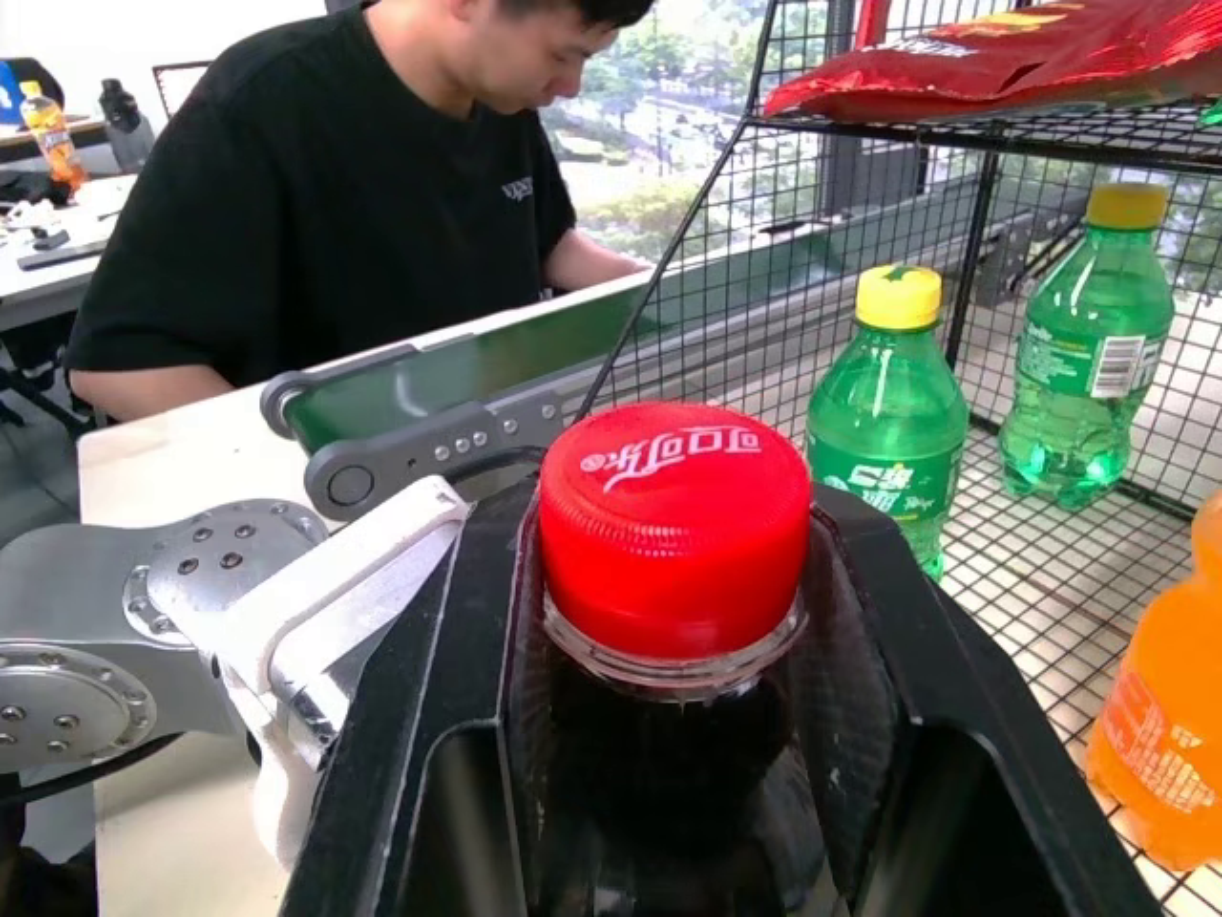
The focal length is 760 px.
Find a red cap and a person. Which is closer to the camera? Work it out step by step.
Red cap: at (673, 526), depth ~ 6.7 cm
Person: at (323, 211), depth ~ 69.0 cm
Comparison: 6.7 < 69.0
Closer: red cap
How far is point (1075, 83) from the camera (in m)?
0.187
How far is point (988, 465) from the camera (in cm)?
42.2
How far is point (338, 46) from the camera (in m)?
0.667
